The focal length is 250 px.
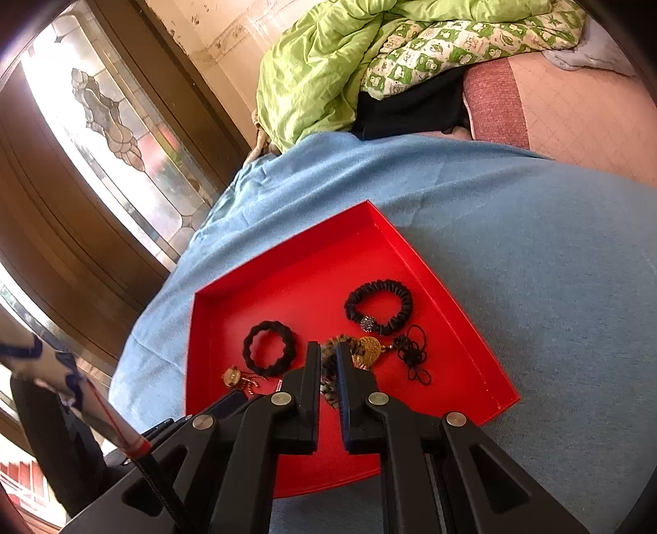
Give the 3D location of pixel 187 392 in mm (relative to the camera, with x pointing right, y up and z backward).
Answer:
(-124, -99, -188)

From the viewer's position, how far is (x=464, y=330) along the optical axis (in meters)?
0.15

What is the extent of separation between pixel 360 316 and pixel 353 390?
0.12 meters

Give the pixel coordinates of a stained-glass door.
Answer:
(123, 136)

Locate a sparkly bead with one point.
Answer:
(368,324)

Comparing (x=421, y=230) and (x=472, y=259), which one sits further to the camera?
(x=421, y=230)

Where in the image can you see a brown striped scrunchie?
[329, 382]

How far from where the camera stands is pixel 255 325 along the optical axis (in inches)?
9.97

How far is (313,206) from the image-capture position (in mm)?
351

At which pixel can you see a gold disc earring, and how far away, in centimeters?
[370, 349], 18.4 centimeters

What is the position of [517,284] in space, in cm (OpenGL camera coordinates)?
(16.2, -0.1, -16.5)

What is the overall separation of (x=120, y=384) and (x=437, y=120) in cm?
74.4

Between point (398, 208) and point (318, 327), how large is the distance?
168 mm

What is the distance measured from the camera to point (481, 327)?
16.1 centimetres

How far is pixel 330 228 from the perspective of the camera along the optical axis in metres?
0.27

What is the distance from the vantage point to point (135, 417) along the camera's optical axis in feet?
0.80

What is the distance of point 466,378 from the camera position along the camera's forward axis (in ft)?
0.47

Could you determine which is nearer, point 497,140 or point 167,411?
point 167,411

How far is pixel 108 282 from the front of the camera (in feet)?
1.97

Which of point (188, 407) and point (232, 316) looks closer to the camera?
point (188, 407)

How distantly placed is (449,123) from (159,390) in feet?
2.10
